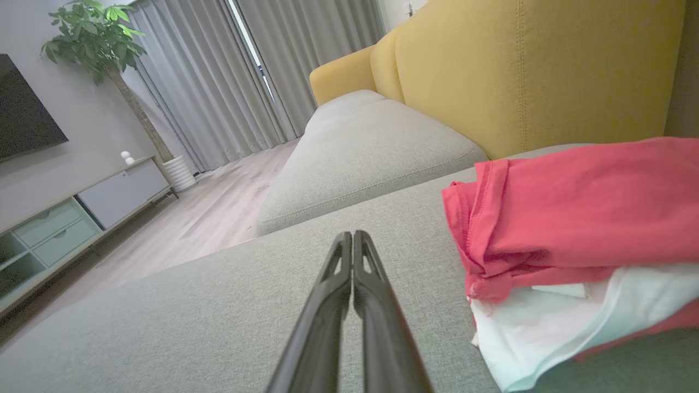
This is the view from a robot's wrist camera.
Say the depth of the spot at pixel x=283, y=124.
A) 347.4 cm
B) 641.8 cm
A
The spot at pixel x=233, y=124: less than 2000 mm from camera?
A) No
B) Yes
A
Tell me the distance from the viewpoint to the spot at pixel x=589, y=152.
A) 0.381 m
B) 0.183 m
B
